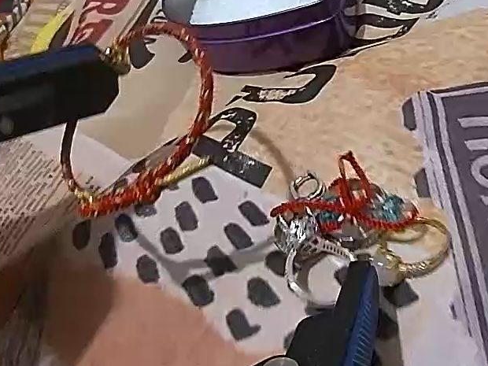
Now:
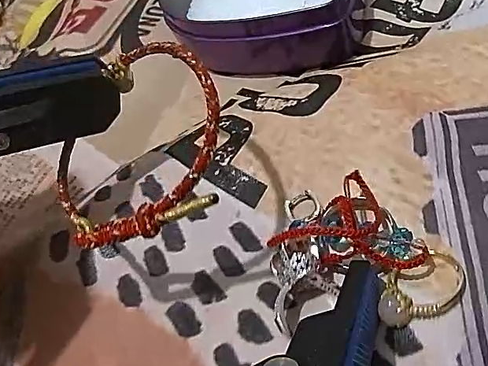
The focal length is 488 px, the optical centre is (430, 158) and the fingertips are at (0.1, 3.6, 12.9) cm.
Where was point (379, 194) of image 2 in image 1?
[374, 166]
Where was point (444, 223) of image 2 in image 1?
[435, 188]
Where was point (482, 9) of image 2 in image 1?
out of view
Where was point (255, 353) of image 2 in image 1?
[263, 321]
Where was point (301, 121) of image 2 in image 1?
[300, 107]
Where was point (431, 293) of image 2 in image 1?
[424, 249]
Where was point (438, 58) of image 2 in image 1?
[424, 43]
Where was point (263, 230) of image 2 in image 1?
[269, 206]
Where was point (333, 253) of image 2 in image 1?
[330, 221]
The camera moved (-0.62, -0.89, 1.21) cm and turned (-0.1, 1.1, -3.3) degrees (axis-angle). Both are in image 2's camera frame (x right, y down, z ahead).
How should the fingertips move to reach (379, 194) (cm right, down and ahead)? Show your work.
Match in image 1: (374, 166)
Lens distortion: small
With the camera's turn undone = (374, 166) rotated by (0.1, -1.1, 3.3) degrees = (364, 162)
Disparity in y = 162 − 194 = -32 px
Pixels from centre = 162 − 158 = 4 px
Depth = (focal length × move down − pixels from centre × move ahead) / disparity = (488 × (-0.89) − 4 × 1.21) / (-32) = (-434.32 − 4.84) / (-32) = -439.16 / (-32) = 13.7 cm
Right of the camera = (x − centre x) × depth / focal length = (379 − 430) × 13.7 / 488 = -1.4 cm
Down from the camera = (y − centre y) × depth / focal length = (194 − 158) × 13.7 / 488 = 1.0 cm
Offset = (right, down, depth) − fingertips = (-1.4, 1.0, 13.7) − (0.1, 3.6, 12.9) = (-1.5, -2.6, 0.8) cm
Would closing now pinch that exact spot? no
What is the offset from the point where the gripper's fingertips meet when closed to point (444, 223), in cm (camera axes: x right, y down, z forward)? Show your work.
Match in image 1: (435, 188)
Lens distortion: small
With the camera's turn undone = (435, 188) rotated by (0.1, -1.1, 3.3) degrees = (424, 187)
Disparity in y = 187 − 223 = -36 px
Pixels from centre = 187 − 158 = 29 px
Depth = (focal length × move down − pixels from centre × move ahead) / disparity = (488 × (-0.89) − 29 × 1.21) / (-36) = (-434.32 − 35.09) / (-36) = -469.41 / (-36) = 13.0 cm
Right of the camera = (x − centre x) × depth / focal length = (444 − 430) × 13.0 / 488 = 0.4 cm
Down from the camera = (y − centre y) × depth / focal length = (223 − 158) × 13.0 / 488 = 1.7 cm
Offset = (right, down, depth) − fingertips = (0.4, 1.7, 13.0) − (0.1, 3.6, 12.9) = (0.3, -1.9, 0.1) cm
Would closing now pinch that exact spot? no
